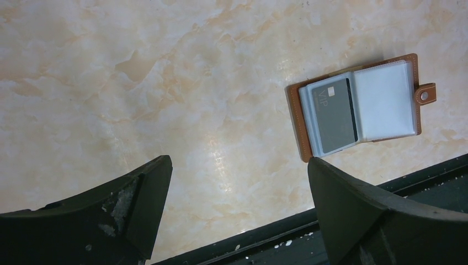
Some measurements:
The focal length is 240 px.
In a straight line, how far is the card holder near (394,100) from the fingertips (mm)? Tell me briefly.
241 millimeters.
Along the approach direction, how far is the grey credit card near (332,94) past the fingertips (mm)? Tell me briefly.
I'd say 144 millimeters.
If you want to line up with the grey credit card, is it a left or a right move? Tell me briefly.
The answer is right.
